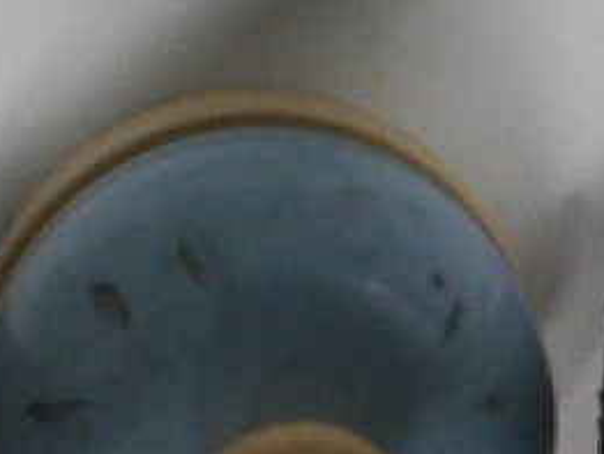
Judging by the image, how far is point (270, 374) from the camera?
0.10 meters

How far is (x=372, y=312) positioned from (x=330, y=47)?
4.1cm

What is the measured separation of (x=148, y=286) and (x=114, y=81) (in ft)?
0.12

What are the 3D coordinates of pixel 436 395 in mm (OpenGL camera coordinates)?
(11, -14, -99)

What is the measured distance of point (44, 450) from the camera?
9.8 centimetres

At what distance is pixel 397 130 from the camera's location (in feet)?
0.42

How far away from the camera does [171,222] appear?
9.7cm

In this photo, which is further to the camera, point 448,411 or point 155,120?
point 155,120

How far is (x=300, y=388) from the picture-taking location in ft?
0.31

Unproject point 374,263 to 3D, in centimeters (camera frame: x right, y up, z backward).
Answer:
(0.6, -0.3, -9.9)

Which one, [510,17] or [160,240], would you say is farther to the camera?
[510,17]

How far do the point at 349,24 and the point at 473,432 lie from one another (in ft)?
0.16

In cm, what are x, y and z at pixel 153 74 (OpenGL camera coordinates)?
(-1.7, 1.7, -12.6)

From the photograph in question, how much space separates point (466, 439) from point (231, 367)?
2.1cm

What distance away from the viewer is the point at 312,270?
0.10 metres

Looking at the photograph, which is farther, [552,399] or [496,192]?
[496,192]

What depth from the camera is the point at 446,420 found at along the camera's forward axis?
99 millimetres

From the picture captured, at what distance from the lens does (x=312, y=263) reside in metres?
0.10

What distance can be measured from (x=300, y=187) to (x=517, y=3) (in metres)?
0.04

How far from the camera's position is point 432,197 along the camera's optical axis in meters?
0.11
